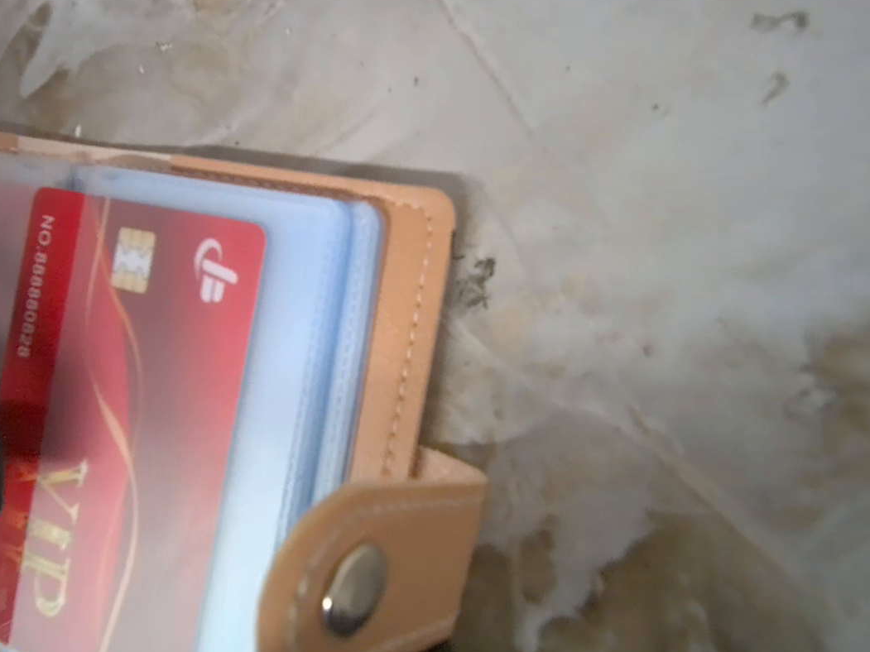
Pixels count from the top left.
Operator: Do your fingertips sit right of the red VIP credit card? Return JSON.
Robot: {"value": true}
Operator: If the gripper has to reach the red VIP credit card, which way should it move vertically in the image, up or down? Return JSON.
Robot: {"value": "up"}
